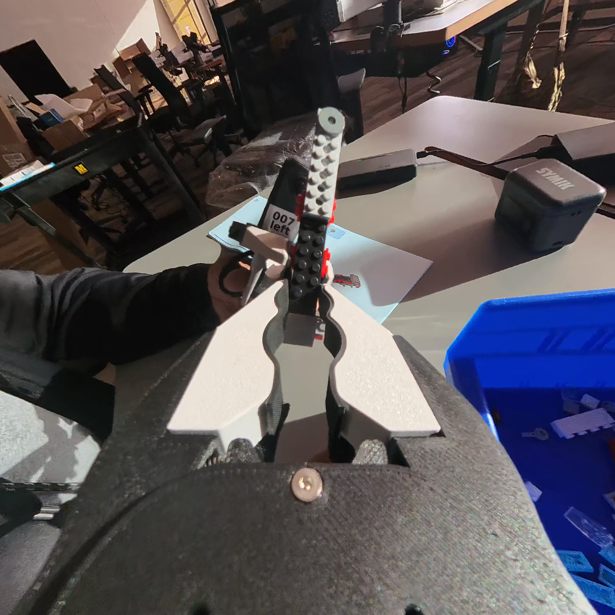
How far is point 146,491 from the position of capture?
5.2 centimetres

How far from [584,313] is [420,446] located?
0.152 metres

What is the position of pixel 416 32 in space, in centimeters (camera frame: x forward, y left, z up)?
(86.1, -36.5, 91.7)

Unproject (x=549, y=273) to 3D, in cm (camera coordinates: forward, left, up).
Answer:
(25.6, -24.0, 3.4)

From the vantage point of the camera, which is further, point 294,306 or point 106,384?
point 106,384

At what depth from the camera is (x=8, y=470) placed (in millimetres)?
197

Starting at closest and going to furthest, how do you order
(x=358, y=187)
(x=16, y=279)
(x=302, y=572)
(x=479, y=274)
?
(x=302, y=572)
(x=479, y=274)
(x=16, y=279)
(x=358, y=187)

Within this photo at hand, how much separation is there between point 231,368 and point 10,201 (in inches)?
79.18

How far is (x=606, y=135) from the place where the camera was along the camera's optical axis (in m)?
0.307

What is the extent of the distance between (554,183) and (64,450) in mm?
529

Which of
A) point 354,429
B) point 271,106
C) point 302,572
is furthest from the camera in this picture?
point 271,106

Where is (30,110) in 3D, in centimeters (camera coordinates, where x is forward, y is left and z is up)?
(184.4, 197.6, 140.7)

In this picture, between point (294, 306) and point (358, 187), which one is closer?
point (294, 306)

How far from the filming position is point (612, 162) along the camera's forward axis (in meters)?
0.292

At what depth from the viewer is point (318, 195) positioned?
5.68 inches

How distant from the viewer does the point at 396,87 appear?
115.63 inches

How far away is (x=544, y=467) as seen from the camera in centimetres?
17.4

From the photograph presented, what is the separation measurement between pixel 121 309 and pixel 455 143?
22.43 inches

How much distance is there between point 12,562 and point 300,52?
4.850 ft

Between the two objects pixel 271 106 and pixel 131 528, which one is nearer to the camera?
pixel 131 528

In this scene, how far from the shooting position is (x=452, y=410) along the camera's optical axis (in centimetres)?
7.0

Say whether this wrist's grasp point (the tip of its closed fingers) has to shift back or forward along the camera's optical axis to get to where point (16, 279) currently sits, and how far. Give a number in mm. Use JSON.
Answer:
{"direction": "forward", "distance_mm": 156}

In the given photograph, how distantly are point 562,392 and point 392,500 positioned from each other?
0.754ft

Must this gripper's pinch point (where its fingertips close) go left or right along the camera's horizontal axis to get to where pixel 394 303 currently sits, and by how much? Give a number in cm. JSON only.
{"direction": "right", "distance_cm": 9.8}

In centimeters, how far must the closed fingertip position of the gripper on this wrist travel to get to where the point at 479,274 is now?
22.4

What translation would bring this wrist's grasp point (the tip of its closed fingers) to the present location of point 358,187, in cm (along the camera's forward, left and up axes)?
(28.6, -8.9, 18.9)

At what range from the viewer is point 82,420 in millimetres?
290
